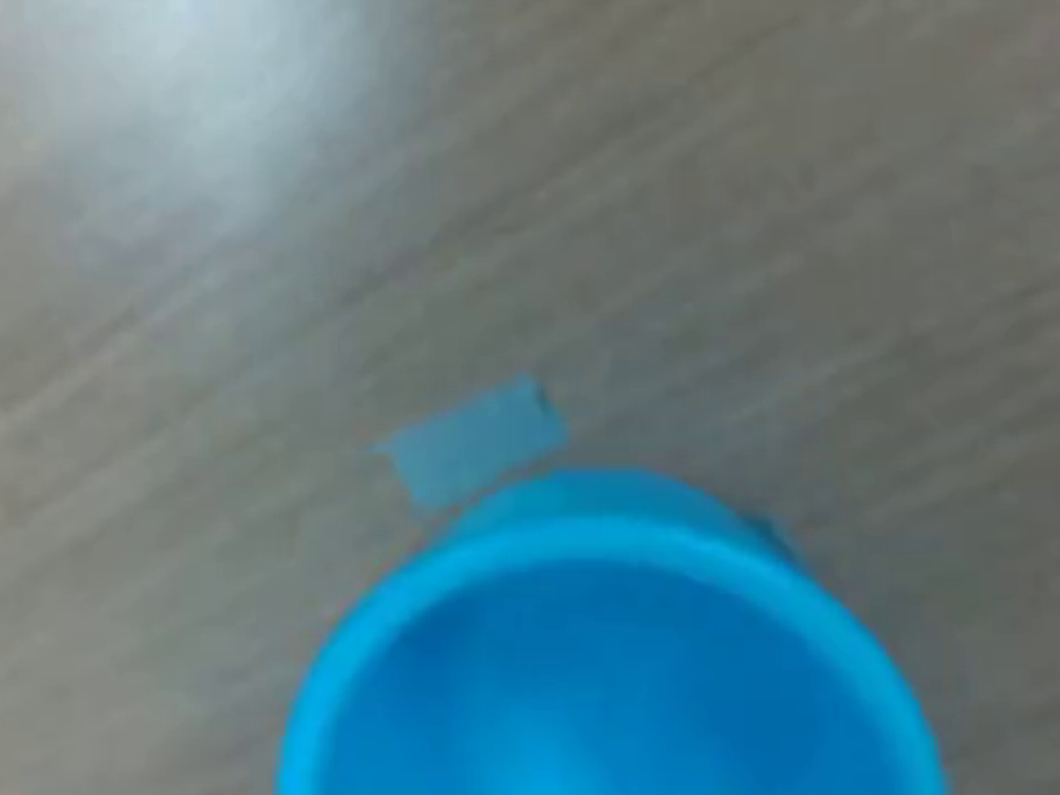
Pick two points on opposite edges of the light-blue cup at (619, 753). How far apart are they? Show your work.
Physical size ~ 9.5 cm
Endpoints: (280, 774), (932, 735)
Size in pixels = sqrt((932 - 280)**2 + (774 - 735)**2) = 653 px
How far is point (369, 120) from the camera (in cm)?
25.6
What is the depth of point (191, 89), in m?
0.260
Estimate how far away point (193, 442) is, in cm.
27.8
